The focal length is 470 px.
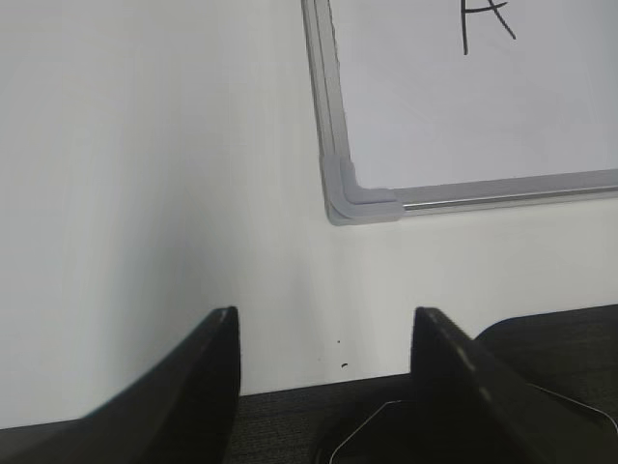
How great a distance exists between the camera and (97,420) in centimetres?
7.2

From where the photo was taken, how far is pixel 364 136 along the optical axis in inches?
13.06

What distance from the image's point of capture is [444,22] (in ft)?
1.17

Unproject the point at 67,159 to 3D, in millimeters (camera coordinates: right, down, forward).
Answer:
(-166, -39, 328)

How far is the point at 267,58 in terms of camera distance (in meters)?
0.35

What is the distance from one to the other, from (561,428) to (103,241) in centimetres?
29.9

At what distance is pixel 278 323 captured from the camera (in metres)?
0.30

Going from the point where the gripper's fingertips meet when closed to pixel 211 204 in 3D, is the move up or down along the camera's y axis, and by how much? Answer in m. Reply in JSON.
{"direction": "up", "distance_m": 0.043}

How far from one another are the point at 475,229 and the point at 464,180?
3.4cm

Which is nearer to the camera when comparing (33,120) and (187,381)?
(187,381)

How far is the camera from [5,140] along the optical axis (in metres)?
0.33

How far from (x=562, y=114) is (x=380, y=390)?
0.23m

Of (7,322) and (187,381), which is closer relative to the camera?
(187,381)

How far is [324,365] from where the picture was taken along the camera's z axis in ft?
0.97

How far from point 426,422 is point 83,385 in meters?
0.25

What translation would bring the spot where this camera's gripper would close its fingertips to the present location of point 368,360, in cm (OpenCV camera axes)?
(3.4, 5.5, 17.9)

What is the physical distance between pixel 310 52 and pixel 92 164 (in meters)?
0.17

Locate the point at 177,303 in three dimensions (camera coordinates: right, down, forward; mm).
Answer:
(-84, 55, 304)

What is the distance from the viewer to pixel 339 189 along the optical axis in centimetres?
32.0

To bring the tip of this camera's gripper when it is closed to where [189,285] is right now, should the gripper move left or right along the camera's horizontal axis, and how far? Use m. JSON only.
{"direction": "left", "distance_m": 0.080}

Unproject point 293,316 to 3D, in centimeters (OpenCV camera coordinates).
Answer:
(-1.0, 6.4, 30.4)

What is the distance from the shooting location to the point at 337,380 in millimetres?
294

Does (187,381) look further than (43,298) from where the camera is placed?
No

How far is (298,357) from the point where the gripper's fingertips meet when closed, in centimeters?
18.6

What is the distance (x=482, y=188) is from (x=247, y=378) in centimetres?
19.8
